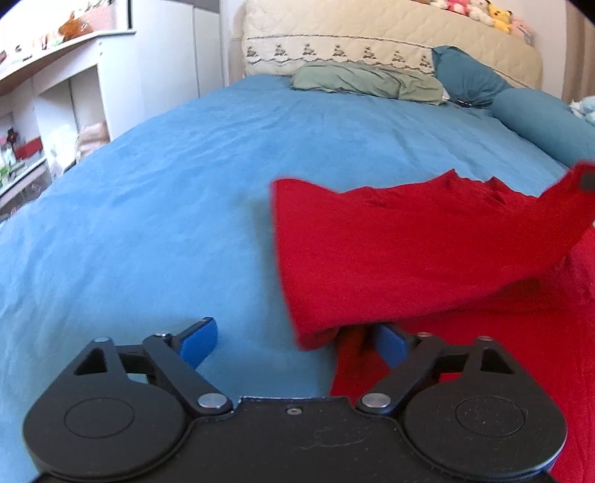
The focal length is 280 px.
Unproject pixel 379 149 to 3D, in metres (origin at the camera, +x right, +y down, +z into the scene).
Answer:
(0.129, -0.167, 0.381)

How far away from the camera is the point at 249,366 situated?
0.13 meters

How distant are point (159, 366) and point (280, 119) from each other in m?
0.54

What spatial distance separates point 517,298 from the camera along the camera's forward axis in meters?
0.15

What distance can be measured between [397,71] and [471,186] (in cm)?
92.8

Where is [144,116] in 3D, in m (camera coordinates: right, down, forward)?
(-0.509, -0.486, 0.745)

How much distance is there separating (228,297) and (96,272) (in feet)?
0.37

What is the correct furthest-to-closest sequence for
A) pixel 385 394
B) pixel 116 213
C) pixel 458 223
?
1. pixel 116 213
2. pixel 458 223
3. pixel 385 394

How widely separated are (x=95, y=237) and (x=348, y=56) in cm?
145.4

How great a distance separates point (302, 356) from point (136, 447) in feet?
0.33

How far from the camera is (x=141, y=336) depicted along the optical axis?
0.14 m

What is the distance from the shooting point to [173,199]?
253 millimetres

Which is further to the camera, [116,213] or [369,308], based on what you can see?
[116,213]

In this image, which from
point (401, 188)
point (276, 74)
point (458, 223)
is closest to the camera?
point (458, 223)

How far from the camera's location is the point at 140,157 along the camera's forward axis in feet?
1.14

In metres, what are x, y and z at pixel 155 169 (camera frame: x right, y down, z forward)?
(-0.180, -0.116, 0.312)

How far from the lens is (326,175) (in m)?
0.30

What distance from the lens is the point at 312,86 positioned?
0.92 m

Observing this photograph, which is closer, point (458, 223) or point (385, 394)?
point (385, 394)

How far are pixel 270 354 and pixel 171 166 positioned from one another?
0.29 meters

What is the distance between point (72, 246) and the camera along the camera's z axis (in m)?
0.19

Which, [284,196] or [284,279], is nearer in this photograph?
[284,279]

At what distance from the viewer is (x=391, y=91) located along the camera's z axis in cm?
88.4
